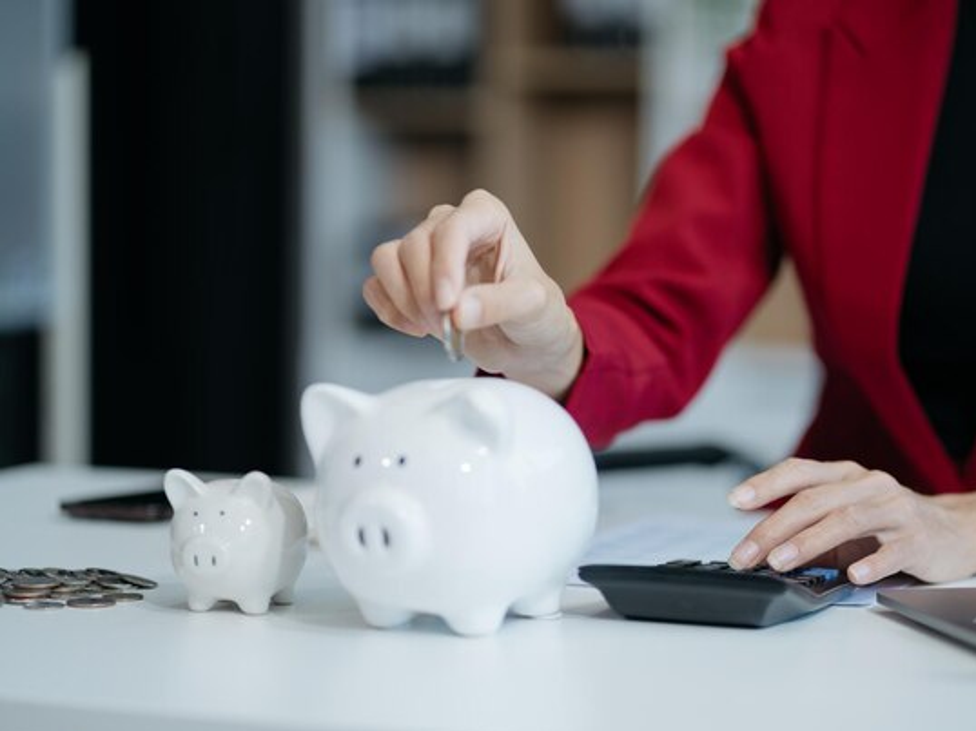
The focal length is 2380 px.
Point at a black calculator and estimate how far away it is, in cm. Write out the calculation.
Location: (717, 592)
Endpoints: (579, 574), (848, 595)
Size in the image = √((848 - 579)² + (595 - 574)²) = 270 px
Real size ≈ 14.5 cm
Depth = focal length · real size / size in the image = 2380 · 14.5 / 270 = 127.8 cm
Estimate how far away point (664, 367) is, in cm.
183.0
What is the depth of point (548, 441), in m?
1.251
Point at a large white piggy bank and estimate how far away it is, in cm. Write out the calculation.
Location: (450, 497)
Endpoints: (316, 461), (588, 537)
Size in the image = √((588 - 316)² + (537 - 461)²) = 282 px
Real size ≈ 14.6 cm
Depth = focal length · real size / size in the image = 2380 · 14.6 / 282 = 123.2 cm
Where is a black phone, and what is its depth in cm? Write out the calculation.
Location: (122, 506)
Endpoints: (60, 506), (171, 506)
Size in the image = 171 - 60 = 111 px
Real size ≈ 7.7 cm
Depth = focal length · real size / size in the image = 2380 · 7.7 / 111 = 165.1 cm
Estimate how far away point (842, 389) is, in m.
1.968
